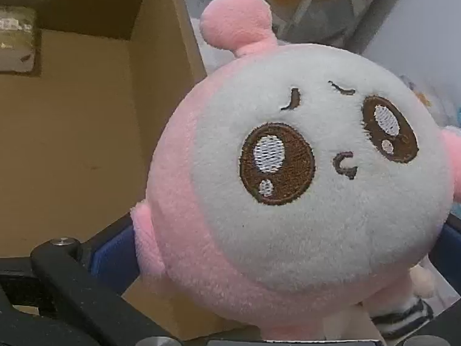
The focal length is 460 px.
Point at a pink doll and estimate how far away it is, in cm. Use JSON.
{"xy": [302, 179], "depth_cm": 9.8}
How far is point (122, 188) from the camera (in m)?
0.33
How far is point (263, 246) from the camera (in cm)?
9.5
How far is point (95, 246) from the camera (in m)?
0.10
